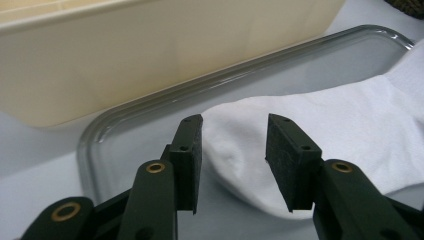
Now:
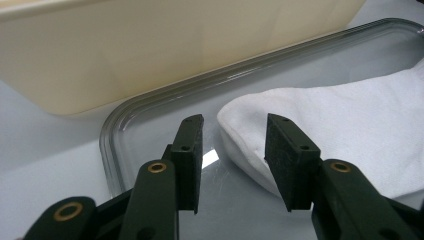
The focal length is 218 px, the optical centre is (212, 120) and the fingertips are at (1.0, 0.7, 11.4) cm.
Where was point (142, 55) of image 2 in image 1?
[116, 68]
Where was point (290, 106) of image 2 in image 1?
[263, 114]
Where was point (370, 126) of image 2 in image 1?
[341, 132]
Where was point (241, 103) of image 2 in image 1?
[215, 112]
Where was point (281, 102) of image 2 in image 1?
[254, 111]
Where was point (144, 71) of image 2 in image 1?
[120, 83]
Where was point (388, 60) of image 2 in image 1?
[363, 66]
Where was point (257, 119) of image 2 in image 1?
[231, 128]
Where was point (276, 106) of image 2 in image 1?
[249, 115]
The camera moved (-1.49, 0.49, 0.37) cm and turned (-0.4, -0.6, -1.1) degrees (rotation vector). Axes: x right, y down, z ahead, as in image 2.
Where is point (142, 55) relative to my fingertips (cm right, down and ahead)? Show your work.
In image 1: (116, 68)
Lens distortion: small
Corrected for the turn = (116, 68) rotated by (0.4, 0.6, 1.1) degrees = (120, 65)
Parallax in x = 120 − 142 = -22 px
Pixels from centre = 120 − 212 = -92 px
Depth = (focal length × move right − pixels from centre × move ahead) / parallax = (218 × (-1.49) − (-92) × 0.37) / (-22) = (-324.82 − (-34.04)) / (-22) = -290.78 / (-22) = 13.2 cm
Right of the camera = (x − centre x) × depth / focal length = (142 − 212) × 13.2 / 218 = -4.2 cm
Down from the camera = (y − centre y) × depth / focal length = (55 − 120) × 13.2 / 218 = -3.9 cm
From the fingertips = (right, down, depth) − fingertips = (-4.2, -3.9, 13.2) − (1.0, 0.7, 11.4) = (-5.2, -4.6, 1.8) cm
Between the fingers? no
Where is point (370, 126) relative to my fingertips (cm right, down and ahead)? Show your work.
In image 1: (341, 132)
Lens distortion: small
Corrected for the turn = (341, 132) rotated by (0.4, 0.6, 1.1) degrees = (344, 133)
Parallax in x = 344 − 370 = -26 px
Pixels from centre = 344 − 212 = 132 px
Depth = (focal length × move right − pixels from centre × move ahead) / parallax = (218 × (-1.49) − 132 × 0.37) / (-26) = (-324.82 − 48.84) / (-26) = -373.66 / (-26) = 14.4 cm
Right of the camera ≈ 10.6 cm
Down from the camera ≈ 0.4 cm
From the fingertips = (right, down, depth) − fingertips = (10.6, 0.4, 14.4) − (1.0, 0.7, 11.4) = (9.6, -0.3, 3.0) cm
Between the fingers? no
